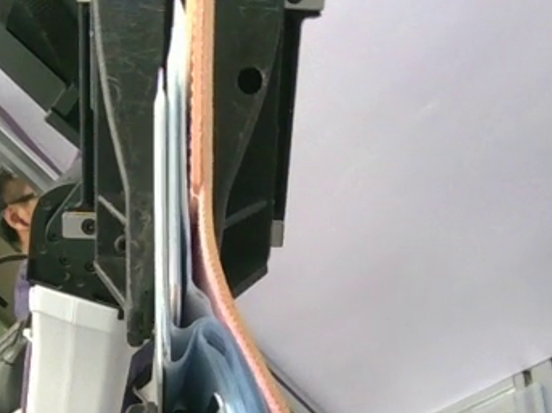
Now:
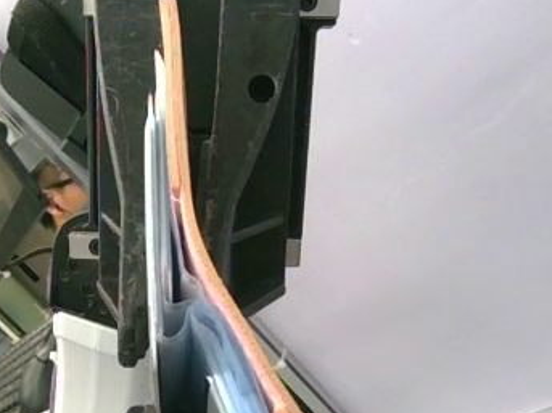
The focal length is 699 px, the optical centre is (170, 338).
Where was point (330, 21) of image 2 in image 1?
moved
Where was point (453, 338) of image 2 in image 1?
[408, 318]
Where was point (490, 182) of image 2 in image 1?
[430, 164]
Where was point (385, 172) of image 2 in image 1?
[331, 161]
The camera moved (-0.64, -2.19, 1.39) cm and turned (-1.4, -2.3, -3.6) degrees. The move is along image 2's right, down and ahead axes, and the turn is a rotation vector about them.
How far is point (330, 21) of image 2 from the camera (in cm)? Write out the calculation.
Same point in image 1: it moved, so can't triangulate
Depth ≈ 21.4 cm
